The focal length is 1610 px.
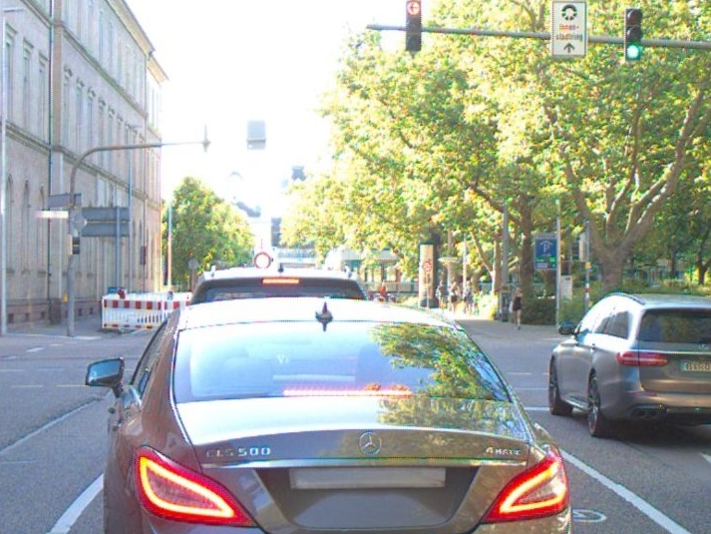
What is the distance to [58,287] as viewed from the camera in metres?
56.4

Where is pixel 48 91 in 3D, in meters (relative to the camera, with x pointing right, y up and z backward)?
(-10.71, 5.82, -56.01)

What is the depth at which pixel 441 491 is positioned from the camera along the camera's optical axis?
5.72m

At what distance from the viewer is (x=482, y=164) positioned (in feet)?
217

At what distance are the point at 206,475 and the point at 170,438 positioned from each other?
180 millimetres

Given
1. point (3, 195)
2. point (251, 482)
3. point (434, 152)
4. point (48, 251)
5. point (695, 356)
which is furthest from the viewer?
point (434, 152)

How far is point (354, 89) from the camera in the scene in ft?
230

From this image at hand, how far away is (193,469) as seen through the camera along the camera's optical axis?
221 inches

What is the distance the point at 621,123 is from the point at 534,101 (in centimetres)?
292

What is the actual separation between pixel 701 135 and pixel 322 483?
2192 inches

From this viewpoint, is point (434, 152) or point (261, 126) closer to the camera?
point (261, 126)

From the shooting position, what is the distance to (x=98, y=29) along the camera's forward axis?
66.6m

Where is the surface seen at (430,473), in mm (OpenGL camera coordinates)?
(264, -698, -5715)

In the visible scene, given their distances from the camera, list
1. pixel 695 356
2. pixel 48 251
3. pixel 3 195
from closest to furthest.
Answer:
pixel 695 356 → pixel 3 195 → pixel 48 251

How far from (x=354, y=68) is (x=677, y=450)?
55.7 meters

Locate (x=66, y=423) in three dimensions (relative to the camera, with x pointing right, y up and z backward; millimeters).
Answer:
(-3237, -1665, -17950)

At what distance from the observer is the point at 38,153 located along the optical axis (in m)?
53.6

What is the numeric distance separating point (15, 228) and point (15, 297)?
81.2 inches

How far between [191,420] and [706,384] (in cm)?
1122

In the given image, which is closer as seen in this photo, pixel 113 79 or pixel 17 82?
pixel 17 82

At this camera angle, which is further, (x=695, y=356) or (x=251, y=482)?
(x=695, y=356)

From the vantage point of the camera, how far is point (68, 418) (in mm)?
18689

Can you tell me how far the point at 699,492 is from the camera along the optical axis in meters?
12.3
